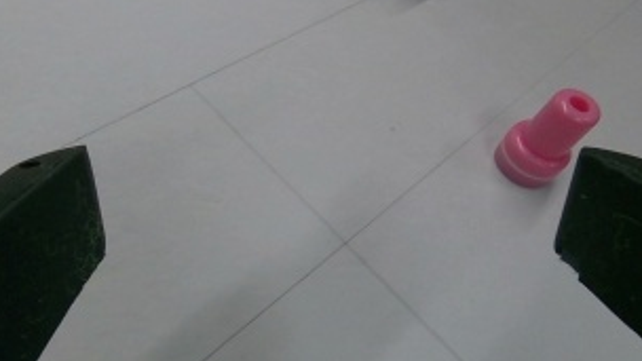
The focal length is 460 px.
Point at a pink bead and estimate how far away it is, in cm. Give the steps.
Pixel: (535, 148)
Edge pixels: (532, 119), (569, 156)
Apparent size = √((569 − 532)² + (156 − 119)²) = 52 px
True size ≈ 2.0 cm
Distance = focal length × true size / apparent size = 460 × 2.0 / 52 = 17.7 cm
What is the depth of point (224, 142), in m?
0.177
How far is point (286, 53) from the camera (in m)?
0.208
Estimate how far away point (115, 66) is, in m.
0.189
